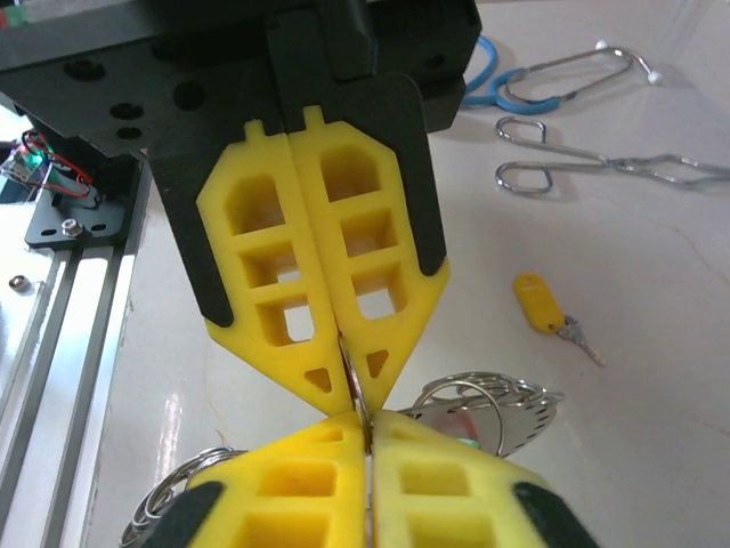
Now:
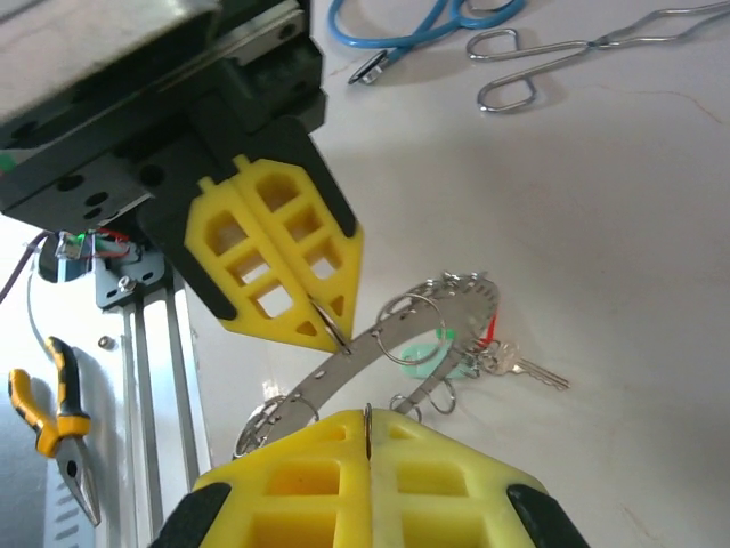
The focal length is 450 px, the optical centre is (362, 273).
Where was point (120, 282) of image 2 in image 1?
[63, 223]
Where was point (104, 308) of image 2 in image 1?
[32, 246]
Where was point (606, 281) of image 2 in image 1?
[583, 384]
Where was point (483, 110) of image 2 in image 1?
[499, 183]
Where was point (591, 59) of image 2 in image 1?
[607, 175]
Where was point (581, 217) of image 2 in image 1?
[571, 314]
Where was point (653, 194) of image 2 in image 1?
[642, 314]
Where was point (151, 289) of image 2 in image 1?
[96, 243]
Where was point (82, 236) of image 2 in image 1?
[39, 160]
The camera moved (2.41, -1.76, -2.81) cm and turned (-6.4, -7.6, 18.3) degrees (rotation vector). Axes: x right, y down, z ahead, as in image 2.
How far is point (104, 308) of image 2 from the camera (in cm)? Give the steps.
Match in image 1: (32, 246)
Lens distortion: small
Without the rotation = (32, 246) rotated by (6.4, 7.6, -18.3) degrees = (115, 288)
Disparity in y = 288 - 308 = -20 px
Pixels from centre = 288 - 273 = 15 px
Depth = (focal length × move down - pixels from centre × move ahead) / disparity = (450 × (-1.76) - 15 × (-2.81)) / (-20) = (-792 - (-42.15)) / (-20) = -749.85 / (-20) = 37.5 cm
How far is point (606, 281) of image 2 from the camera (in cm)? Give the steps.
Match in image 1: (583, 384)
Lens distortion: small
Without the rotation = (583, 384) rotated by (6.4, 7.6, -18.3) degrees = (676, 250)
Disparity in x = 676 - 606 = 70 px
Pixels from centre = 676 - 362 = 314 px
Depth = (focal length × move right - pixels from centre × move ahead) / disparity = (450 × 2.41 - 314 × (-2.81)) / 70 = (1084.5 - (-882.34)) / 70 = 1966.84 / 70 = 28.1 cm
